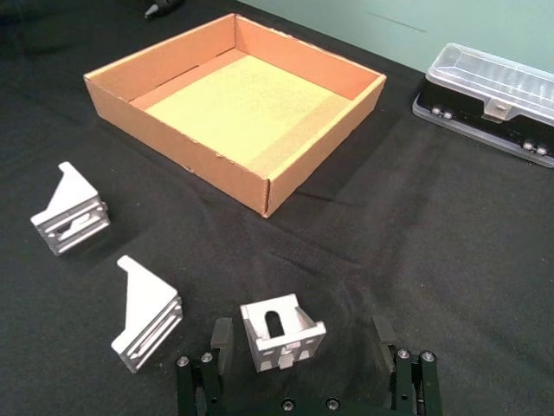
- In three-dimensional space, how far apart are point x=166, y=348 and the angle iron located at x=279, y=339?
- Somewhere around 7.3 centimetres.
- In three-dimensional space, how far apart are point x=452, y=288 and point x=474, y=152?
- Somewhere around 17.1 centimetres.
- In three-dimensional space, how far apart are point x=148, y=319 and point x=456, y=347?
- Somewhere around 18.4 centimetres.
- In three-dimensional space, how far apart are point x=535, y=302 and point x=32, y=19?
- Somewhere around 61.1 centimetres.
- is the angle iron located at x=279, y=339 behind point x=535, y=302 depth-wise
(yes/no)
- no
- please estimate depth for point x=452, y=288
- I'd say 23.9 centimetres.
